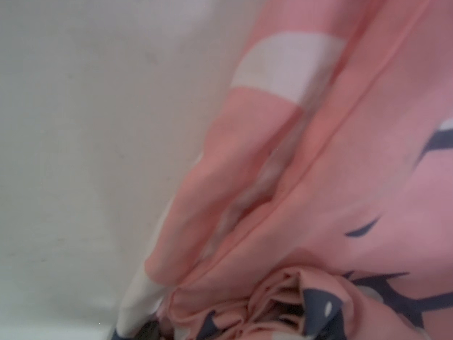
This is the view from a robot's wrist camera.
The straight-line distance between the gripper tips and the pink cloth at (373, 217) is 2.6 inches.
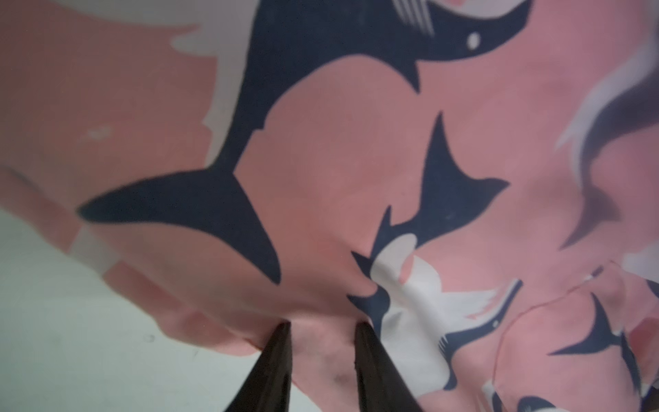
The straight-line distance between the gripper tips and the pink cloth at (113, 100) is 4.0 inches.
